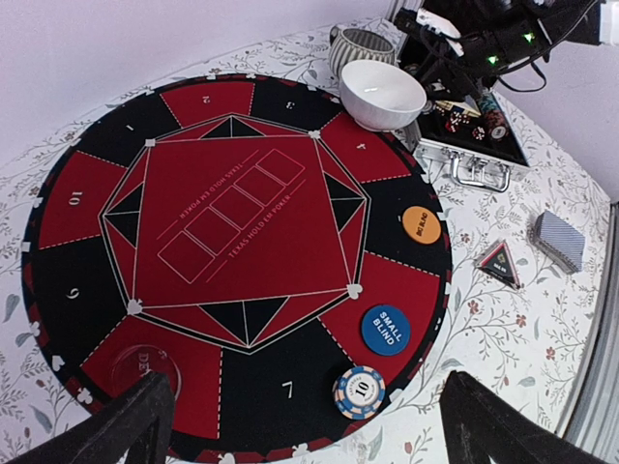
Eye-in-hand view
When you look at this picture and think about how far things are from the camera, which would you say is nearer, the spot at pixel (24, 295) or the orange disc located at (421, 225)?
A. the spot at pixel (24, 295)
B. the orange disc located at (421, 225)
A
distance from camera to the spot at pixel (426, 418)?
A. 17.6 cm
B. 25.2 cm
B
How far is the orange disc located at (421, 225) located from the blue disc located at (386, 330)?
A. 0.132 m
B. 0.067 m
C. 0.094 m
A
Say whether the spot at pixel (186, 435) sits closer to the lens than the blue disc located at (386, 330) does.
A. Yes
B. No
A
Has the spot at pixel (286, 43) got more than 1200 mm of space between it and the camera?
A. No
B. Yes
A
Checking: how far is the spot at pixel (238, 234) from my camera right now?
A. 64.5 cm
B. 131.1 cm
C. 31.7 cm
C
